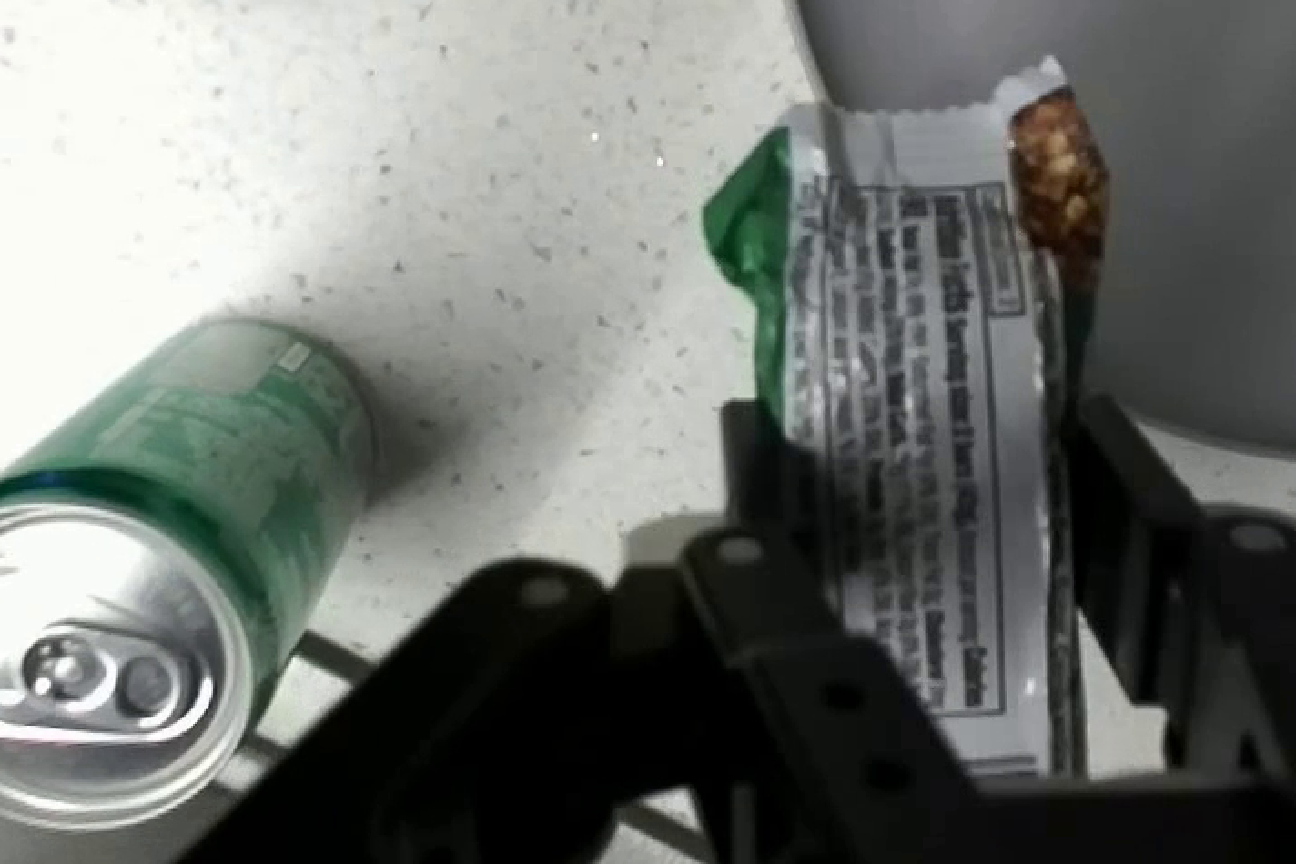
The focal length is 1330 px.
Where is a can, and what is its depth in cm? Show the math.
Position in the image: (106, 595)
Edge pixels: (11, 466), (276, 681)
Size in the image = sqrt((276 - 11)**2 + (681 - 466)**2) = 341 px
Physical size ~ 5.1 cm
Depth = focal length * physical size / size in the image = 1330 * 5.1 / 341 = 19.9 cm
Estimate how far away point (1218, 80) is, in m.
0.277
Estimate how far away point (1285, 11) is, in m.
0.274
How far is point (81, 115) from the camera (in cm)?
27.7
